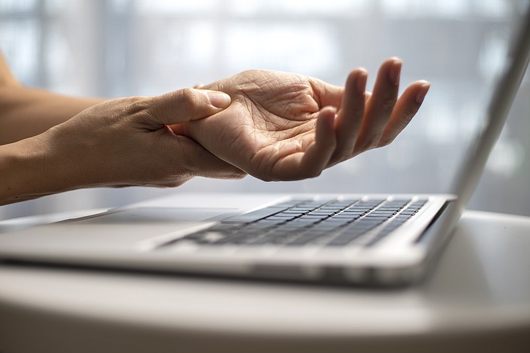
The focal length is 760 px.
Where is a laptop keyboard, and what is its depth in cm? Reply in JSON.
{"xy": [313, 224], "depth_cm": 44.6}
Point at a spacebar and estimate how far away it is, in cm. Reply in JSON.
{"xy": [254, 215], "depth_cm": 50.2}
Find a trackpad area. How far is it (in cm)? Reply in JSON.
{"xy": [156, 215], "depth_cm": 52.4}
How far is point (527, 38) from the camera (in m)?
0.386
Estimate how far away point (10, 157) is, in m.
0.547
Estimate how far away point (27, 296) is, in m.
0.370
